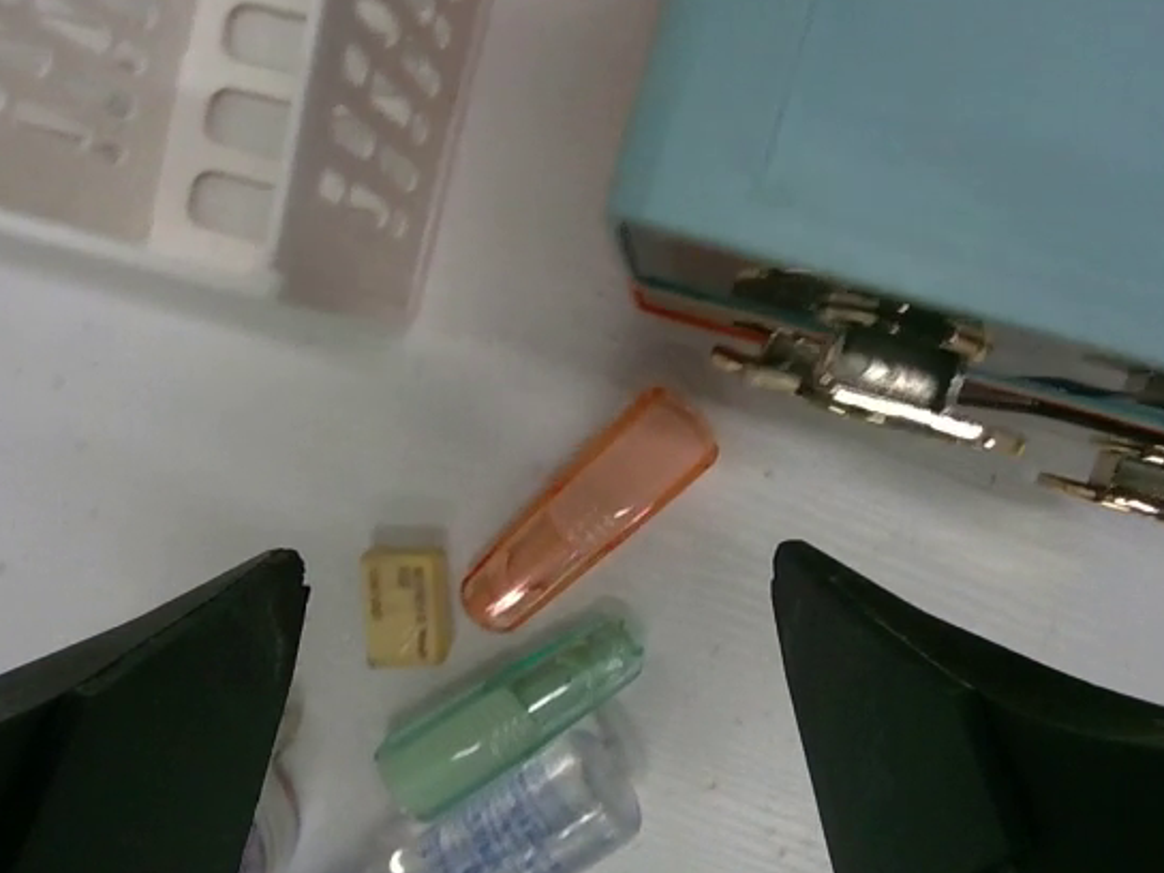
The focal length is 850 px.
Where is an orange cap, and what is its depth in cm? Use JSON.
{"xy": [655, 448], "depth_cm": 22.5}
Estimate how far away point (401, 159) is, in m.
0.200
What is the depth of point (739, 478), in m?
0.236
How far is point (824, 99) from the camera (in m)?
0.086
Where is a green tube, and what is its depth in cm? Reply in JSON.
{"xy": [480, 734], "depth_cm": 23.8}
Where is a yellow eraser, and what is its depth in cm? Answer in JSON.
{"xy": [407, 608], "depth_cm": 23.7}
